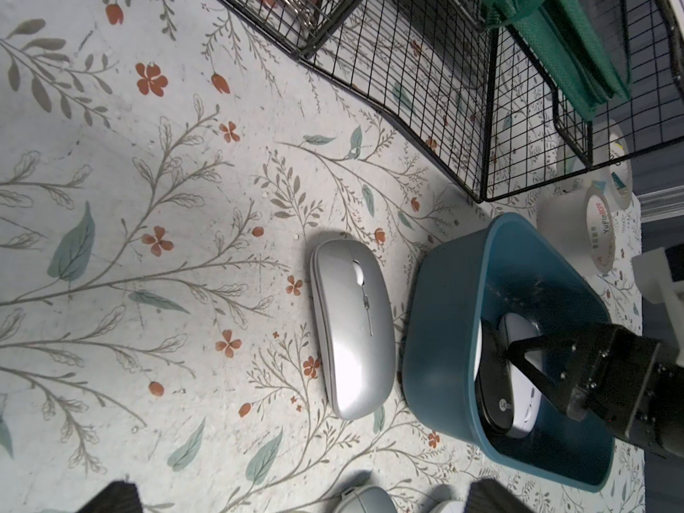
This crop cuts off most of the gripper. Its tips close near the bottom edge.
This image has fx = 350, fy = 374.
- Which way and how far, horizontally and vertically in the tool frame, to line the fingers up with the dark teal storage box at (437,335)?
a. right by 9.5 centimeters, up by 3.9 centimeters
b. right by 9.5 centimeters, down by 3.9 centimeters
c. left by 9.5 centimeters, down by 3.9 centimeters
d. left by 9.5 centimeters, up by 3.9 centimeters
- b.
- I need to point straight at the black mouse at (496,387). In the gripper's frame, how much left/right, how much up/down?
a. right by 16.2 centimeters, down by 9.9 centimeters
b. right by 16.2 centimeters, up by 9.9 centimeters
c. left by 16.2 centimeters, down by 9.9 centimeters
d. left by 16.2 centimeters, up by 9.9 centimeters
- a.
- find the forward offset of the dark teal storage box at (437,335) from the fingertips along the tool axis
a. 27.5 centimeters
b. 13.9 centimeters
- b.
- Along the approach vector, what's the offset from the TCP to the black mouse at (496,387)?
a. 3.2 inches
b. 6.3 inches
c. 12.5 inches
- b.
